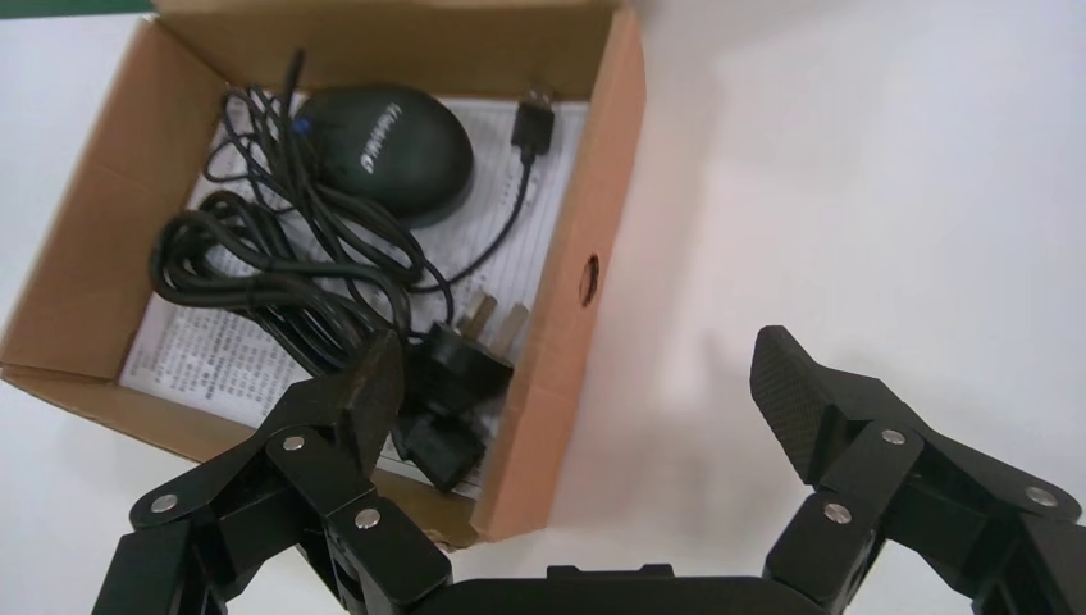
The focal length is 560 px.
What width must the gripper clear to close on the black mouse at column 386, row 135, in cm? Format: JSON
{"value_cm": 5.1}
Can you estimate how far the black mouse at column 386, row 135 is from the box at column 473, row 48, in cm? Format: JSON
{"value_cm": 5.1}
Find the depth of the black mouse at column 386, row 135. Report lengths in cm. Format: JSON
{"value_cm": 22.7}
